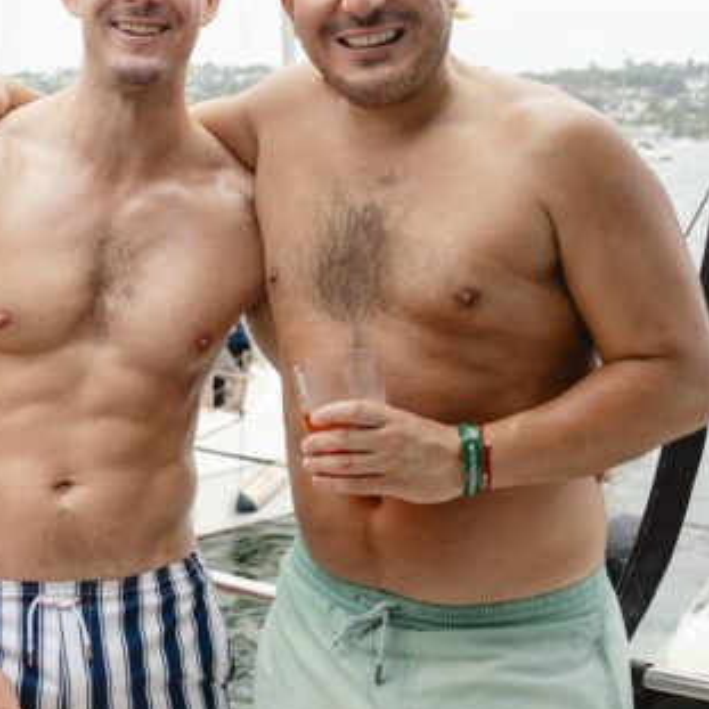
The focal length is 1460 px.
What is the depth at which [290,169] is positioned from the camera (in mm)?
2307

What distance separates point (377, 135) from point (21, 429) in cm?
71

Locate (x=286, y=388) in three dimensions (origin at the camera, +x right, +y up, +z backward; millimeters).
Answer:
(-110, -54, -2342)

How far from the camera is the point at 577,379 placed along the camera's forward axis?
2.22m

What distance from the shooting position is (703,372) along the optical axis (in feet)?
6.88

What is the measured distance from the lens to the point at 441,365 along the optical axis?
2.18 meters

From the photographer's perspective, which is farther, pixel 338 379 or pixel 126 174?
pixel 126 174

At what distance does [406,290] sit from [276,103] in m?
0.45

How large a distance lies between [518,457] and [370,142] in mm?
544

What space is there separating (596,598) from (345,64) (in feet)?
2.96

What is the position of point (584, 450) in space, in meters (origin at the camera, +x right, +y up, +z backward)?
(0.32, -0.13, -2.07)

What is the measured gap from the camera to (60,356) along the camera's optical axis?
7.39 feet

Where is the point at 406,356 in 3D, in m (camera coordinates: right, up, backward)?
(0.08, 0.00, -2.18)

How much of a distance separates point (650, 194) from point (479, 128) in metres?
0.28

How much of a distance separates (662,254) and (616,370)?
6.8 inches

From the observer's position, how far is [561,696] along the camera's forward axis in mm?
2207

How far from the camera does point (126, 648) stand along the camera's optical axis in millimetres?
2253

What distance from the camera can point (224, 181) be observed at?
239 centimetres

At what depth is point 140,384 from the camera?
228cm
